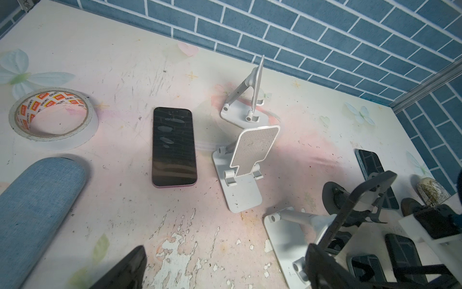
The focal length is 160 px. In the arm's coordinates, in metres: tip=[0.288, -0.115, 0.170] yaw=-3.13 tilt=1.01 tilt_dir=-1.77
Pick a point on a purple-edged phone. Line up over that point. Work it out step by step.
Purple-edged phone: at (174, 147)
Spot straight below the gripper: (186, 254)
Gap right in the picture ≈ -0.039 m
Gap up in the picture ≈ 0.153 m
Picture right, in the arm's axes = (cos(yaw), sin(yaw)) = (cos(-3.13), sin(-3.13)) = (-1.000, -0.012)
Picture up, in the arm's axes = (-sin(yaw), cos(yaw)) = (0.012, -1.000)
Move = gap right · picture right + gap up · picture up = -0.039 · (-1.000, -0.012) + 0.153 · (0.012, -1.000) = (0.041, -0.153) m
Goal = tip + move = (0.288, -0.115) + (0.041, -0.153) = (0.329, -0.268) m
Distance to move = √(0.041² + (-0.153)²) = 0.158 m
Lined up before moving (within 0.02 m)? 0.158 ≥ 0.02, so no
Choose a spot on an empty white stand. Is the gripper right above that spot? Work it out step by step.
Empty white stand: at (246, 165)
Spot straight below the gripper: (186, 254)
Gap right in the picture ≈ 0.076 m
Gap up in the picture ≈ 0.117 m
Picture right, in the arm's axes = (cos(yaw), sin(yaw)) = (cos(-3.13), sin(-3.13)) = (-1.000, -0.012)
Picture up, in the arm's axes = (-sin(yaw), cos(yaw)) = (0.012, -1.000)
Move = gap right · picture right + gap up · picture up = 0.076 · (-1.000, -0.012) + 0.117 · (0.012, -1.000) = (-0.075, -0.118) m
Goal = tip + move = (0.288, -0.115) + (-0.075, -0.118) = (0.213, -0.233) m
Distance to move = √((-0.075)² + (-0.118)²) = 0.140 m
Lined up (within 0.02 m)? 0.140 ≥ 0.02, so no
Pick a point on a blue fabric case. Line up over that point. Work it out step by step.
Blue fabric case: at (37, 207)
Spot straight below the gripper: (186, 254)
Gap right in the picture ≈ -0.174 m
Gap up in the picture ≈ 0.045 m
Picture right, in the arm's axes = (cos(yaw), sin(yaw)) = (cos(-3.13), sin(-3.13)) = (-1.000, -0.012)
Picture up, in the arm's axes = (-sin(yaw), cos(yaw)) = (0.012, -1.000)
Move = gap right · picture right + gap up · picture up = -0.174 · (-1.000, -0.012) + 0.045 · (0.012, -1.000) = (0.175, -0.043) m
Goal = tip + move = (0.288, -0.115) + (0.175, -0.043) = (0.463, -0.158) m
Distance to move = √(0.175² + (-0.043)²) = 0.180 m
Lined up before moving (within 0.02 m)? 0.180 ≥ 0.02, so no
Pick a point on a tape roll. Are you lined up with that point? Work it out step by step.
Tape roll: at (53, 117)
Spot straight below the gripper: (186, 254)
Gap right in the picture ≈ -0.226 m
Gap up in the picture ≈ 0.180 m
Picture right, in the arm's axes = (cos(yaw), sin(yaw)) = (cos(-3.13), sin(-3.13)) = (-1.000, -0.012)
Picture up, in the arm's axes = (-sin(yaw), cos(yaw)) = (0.012, -1.000)
Move = gap right · picture right + gap up · picture up = -0.226 · (-1.000, -0.012) + 0.180 · (0.012, -1.000) = (0.228, -0.177) m
Goal = tip + move = (0.288, -0.115) + (0.228, -0.177) = (0.516, -0.292) m
Distance to move = √(0.228² + (-0.177)²) = 0.289 m
Lined up (within 0.02 m)? 0.289 ≥ 0.02, so no
